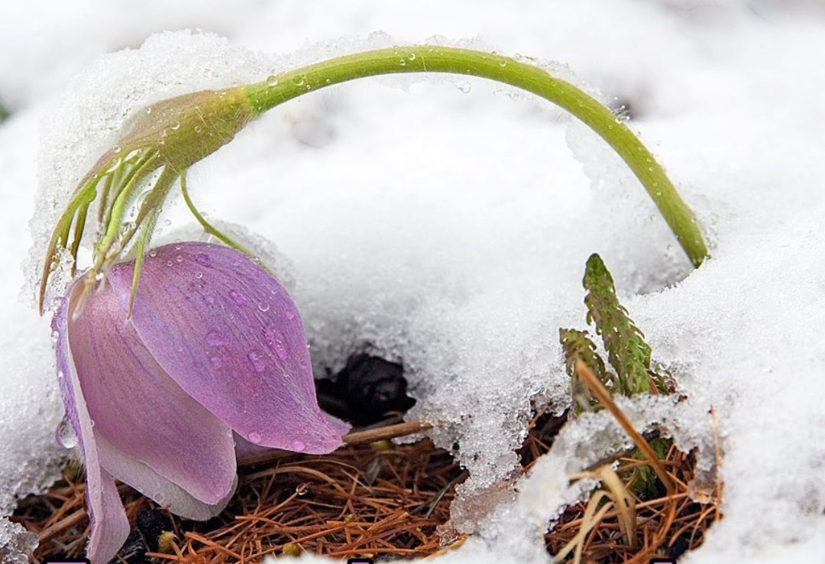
Q: Give your best guess for how wide the green leaf located at [618, 331] is. I need it in inches. Answer in a sentence.
A: Measured across, the green leaf located at [618, 331] comes to 0.2 inches.
Q: I'm about to grab the purple petal located at [230, 341]. How wide is it in inches? Answer in a sentence.
A: The real width of the purple petal located at [230, 341] is roughly 0.8 inches.
Q: What's your best estimate of how long the green leaf located at [618, 331] is in inches? Answer in a sentence.
A: Lengthwise, the green leaf located at [618, 331] comes in at around 0.8 inches.
Q: How far away does the green leaf located at [618, 331] sit from the point where this was shot in inches? Answer in a sentence.
A: In camera coordinates, the green leaf located at [618, 331] has a depth of 7.3 inches.
Q: Give me the direct distance from the purple petal located at [230, 341] to the hairy flower bracts located at [143, 176]. I need it in inches. Answer in a sentence.
A: A string stretched from the purple petal located at [230, 341] to the hairy flower bracts located at [143, 176] would measure 1.0 inches.
Q: What's the distance to the purple petal located at [230, 341] from the camera position in inches? Answer in a sentence.
A: Looking through the camera, the purple petal located at [230, 341] is about 7.5 inches away.
